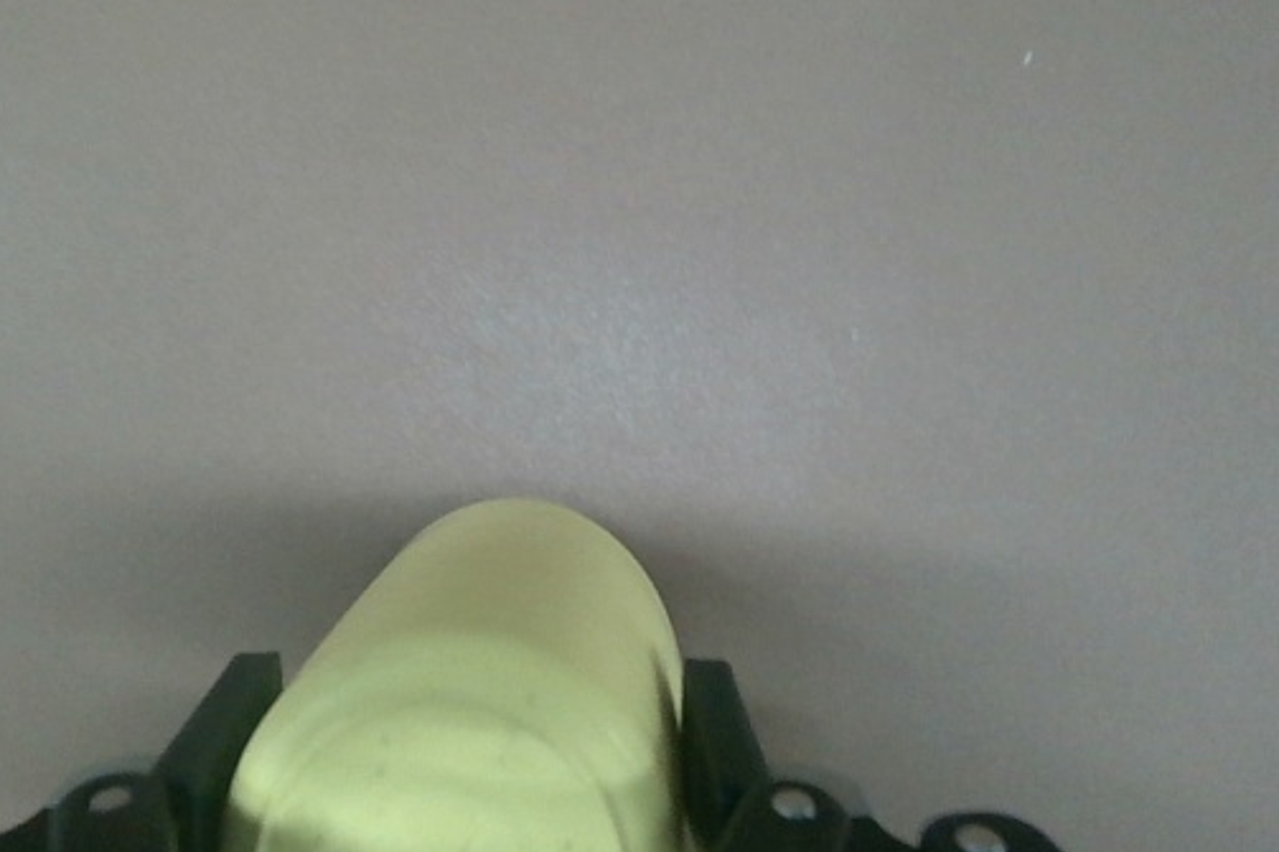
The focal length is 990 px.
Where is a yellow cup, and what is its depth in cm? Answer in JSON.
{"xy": [453, 789], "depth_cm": 11.9}
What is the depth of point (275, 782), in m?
0.121
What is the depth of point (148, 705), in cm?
20.4
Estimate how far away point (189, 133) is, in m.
0.219
